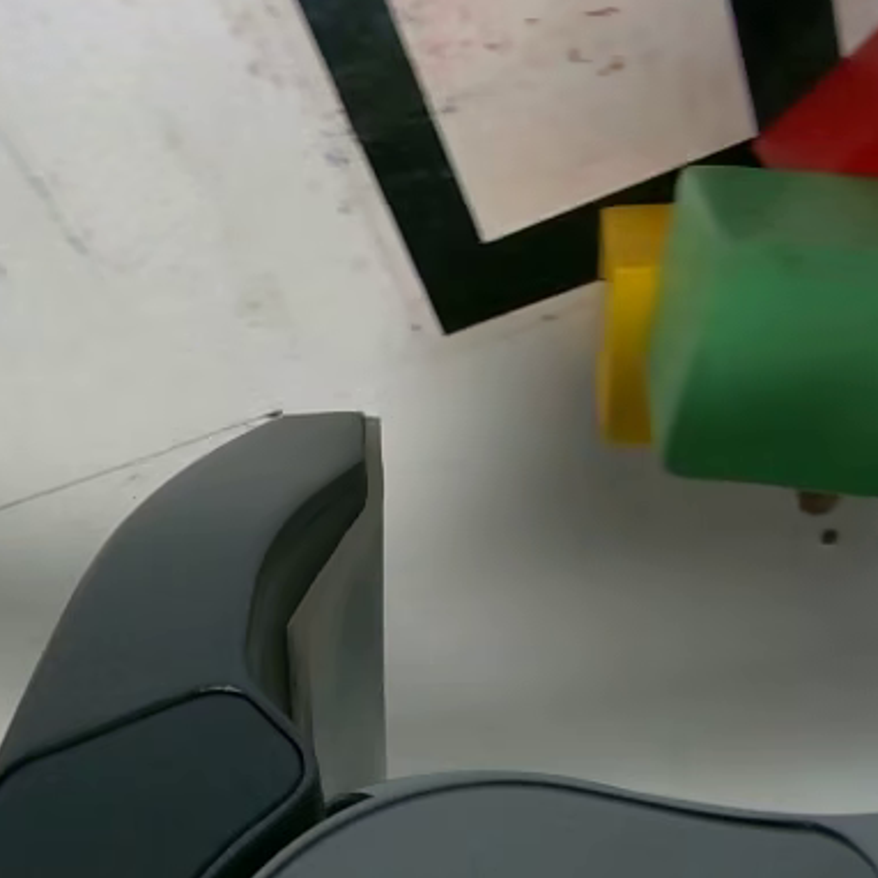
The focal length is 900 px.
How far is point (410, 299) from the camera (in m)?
0.224
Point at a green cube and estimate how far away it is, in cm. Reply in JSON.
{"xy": [823, 304], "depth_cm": 12.9}
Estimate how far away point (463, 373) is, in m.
0.233
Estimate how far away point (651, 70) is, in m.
0.184
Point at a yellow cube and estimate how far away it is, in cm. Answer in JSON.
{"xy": [635, 230], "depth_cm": 19.0}
